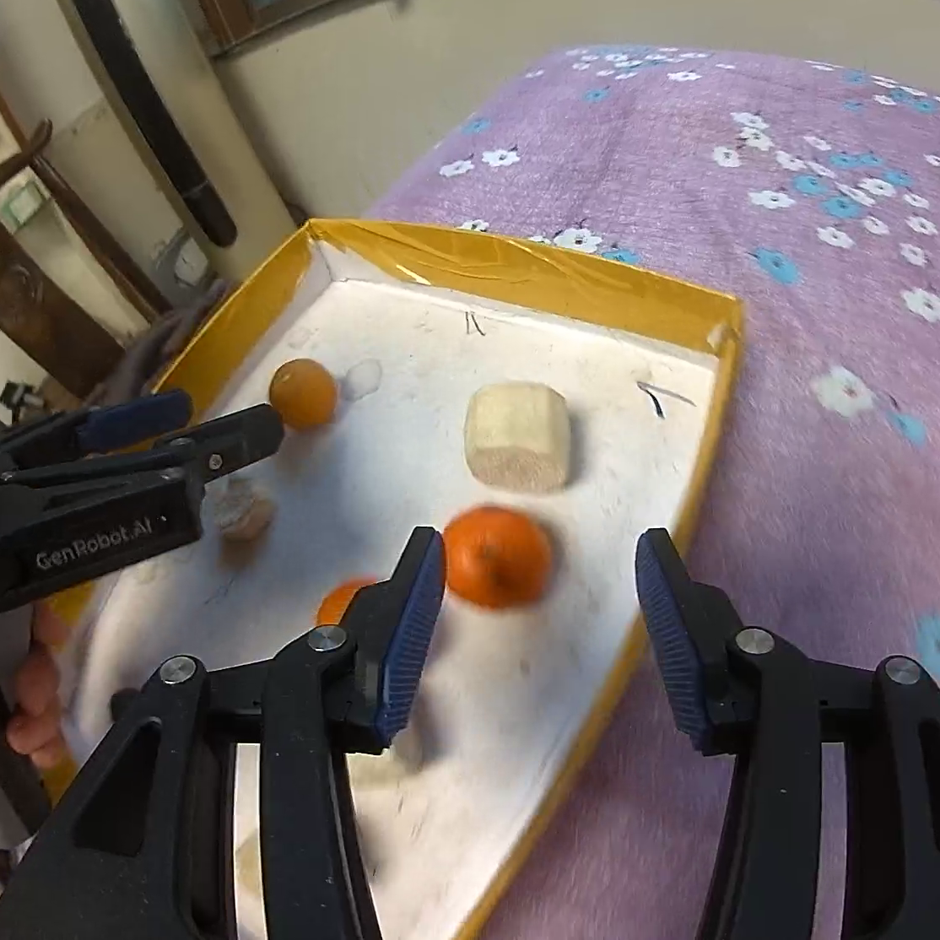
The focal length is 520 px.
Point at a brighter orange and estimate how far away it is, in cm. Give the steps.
Position in the image: (497, 557)
Edges: (495, 506), (503, 609)
Size in the image = √((503 − 495)² + (609 − 506)²) = 103 px
Actual size ≈ 3.2 cm
Depth = focal length × actual size / size in the image = 520 × 3.2 / 103 = 16.2 cm
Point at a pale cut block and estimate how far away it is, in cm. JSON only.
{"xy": [518, 439], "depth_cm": 16.7}
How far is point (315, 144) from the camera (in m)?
1.520
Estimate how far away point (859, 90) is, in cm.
34.1
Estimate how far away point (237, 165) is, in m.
1.413
